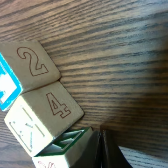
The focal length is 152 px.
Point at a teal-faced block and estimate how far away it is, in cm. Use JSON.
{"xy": [18, 70], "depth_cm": 8.0}
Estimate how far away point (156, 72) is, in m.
0.075
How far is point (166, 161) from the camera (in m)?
0.085
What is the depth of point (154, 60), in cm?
7.4
